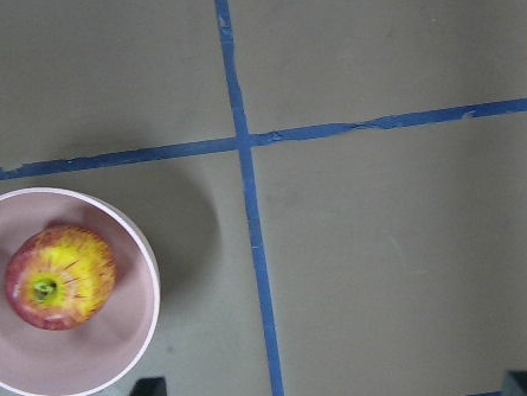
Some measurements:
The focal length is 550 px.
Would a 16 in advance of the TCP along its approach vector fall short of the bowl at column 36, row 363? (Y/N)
N
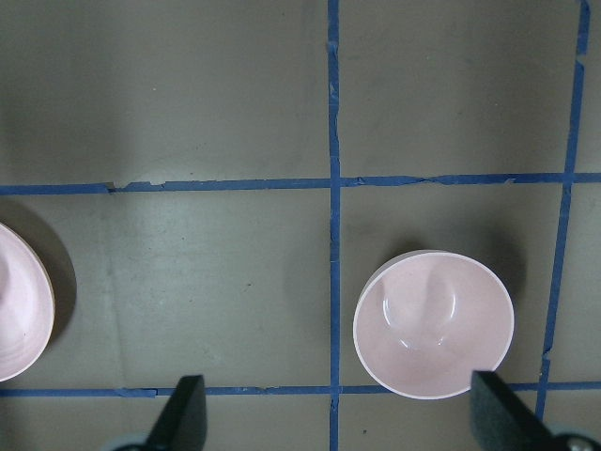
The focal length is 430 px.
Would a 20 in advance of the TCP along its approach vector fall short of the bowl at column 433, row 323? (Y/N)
N
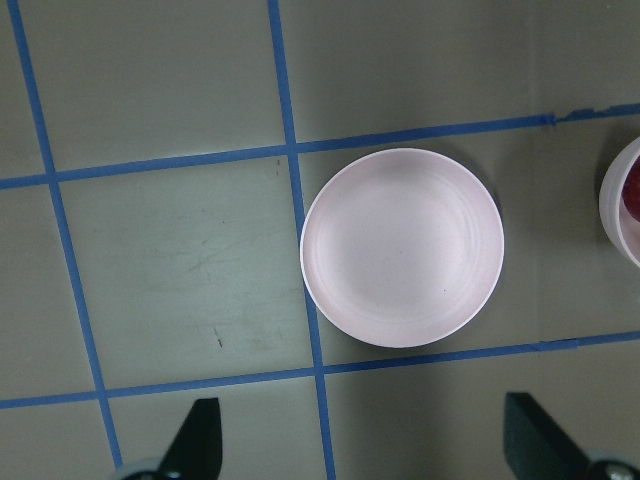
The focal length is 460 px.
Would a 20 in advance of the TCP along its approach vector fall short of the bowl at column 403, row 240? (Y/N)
N
